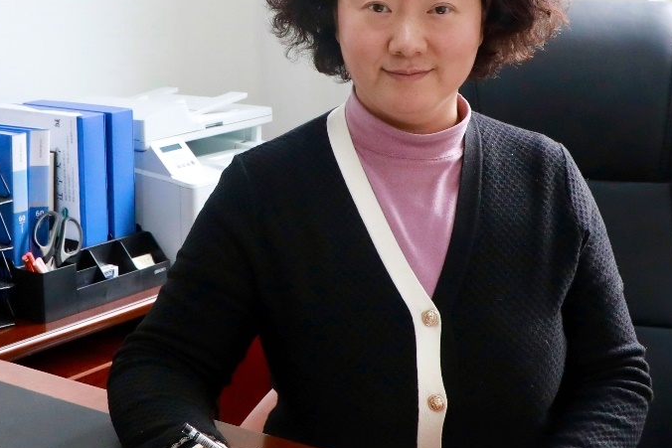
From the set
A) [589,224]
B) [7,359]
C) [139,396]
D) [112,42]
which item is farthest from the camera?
[112,42]

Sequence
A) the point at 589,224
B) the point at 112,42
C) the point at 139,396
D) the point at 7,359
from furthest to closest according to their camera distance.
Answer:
the point at 112,42
the point at 7,359
the point at 589,224
the point at 139,396

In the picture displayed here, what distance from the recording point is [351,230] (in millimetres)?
1211

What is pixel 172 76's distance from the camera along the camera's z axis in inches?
97.9

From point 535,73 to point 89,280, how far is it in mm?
853

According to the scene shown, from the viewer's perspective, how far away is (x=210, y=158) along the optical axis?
212 centimetres

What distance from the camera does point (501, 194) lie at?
1266mm

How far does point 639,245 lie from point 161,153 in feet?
3.04

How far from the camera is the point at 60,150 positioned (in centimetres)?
187

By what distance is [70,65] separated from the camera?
2.23m

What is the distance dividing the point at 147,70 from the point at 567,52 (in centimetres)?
122

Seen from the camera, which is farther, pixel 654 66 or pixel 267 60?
pixel 267 60

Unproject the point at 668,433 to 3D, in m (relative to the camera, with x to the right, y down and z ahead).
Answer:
(0.44, 0.28, 1.46)

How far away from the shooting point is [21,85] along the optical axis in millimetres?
2133

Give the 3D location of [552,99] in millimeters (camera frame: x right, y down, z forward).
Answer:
(294, -170, 1459)

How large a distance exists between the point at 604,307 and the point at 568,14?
0.44 metres

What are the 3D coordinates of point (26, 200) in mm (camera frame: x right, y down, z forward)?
(-533, -41, 1794)

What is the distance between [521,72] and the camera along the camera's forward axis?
147cm

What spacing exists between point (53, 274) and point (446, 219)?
773 millimetres

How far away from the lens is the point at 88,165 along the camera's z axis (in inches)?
74.1

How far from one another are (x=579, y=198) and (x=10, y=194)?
95cm

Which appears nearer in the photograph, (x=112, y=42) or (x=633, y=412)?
(x=633, y=412)

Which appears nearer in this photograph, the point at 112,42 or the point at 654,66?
the point at 654,66
